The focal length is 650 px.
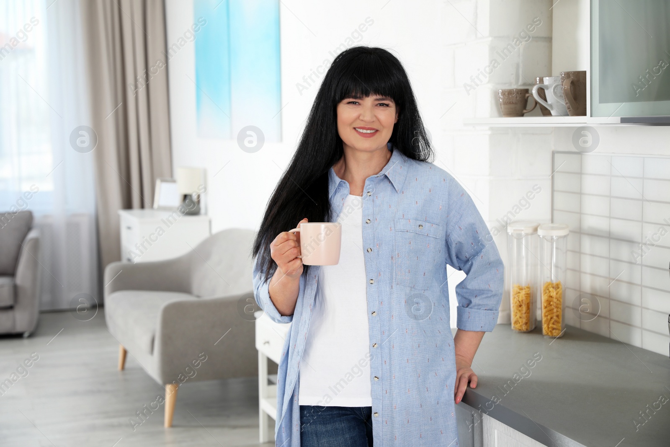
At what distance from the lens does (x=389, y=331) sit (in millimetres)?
1277

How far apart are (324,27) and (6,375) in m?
2.62

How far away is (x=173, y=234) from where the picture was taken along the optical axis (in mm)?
4473

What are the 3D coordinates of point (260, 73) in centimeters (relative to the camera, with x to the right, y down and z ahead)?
(-42, -85, 367)

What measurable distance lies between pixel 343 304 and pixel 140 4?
480 cm

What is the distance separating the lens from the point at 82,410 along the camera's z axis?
317 centimetres

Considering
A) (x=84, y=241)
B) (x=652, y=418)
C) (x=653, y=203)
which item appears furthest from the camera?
(x=84, y=241)

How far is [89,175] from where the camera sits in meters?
5.39

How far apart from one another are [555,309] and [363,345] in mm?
735

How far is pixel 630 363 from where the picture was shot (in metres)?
1.57

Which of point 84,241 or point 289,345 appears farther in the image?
point 84,241

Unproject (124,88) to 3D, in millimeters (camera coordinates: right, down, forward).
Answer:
(-1755, -1130, 5398)

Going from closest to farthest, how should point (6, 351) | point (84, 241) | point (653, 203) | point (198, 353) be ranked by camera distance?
point (653, 203)
point (198, 353)
point (6, 351)
point (84, 241)

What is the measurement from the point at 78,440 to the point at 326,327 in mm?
2000

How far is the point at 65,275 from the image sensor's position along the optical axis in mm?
5328

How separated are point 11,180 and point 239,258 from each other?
265cm

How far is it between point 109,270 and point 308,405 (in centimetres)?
288

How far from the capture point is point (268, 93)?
363 centimetres

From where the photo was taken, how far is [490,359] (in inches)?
63.6

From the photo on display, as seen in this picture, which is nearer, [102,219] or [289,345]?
[289,345]

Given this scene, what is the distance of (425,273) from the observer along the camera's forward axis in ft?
4.34

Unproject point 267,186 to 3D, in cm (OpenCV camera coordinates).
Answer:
(-37, -21, 360)

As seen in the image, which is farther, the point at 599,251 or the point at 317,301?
the point at 599,251
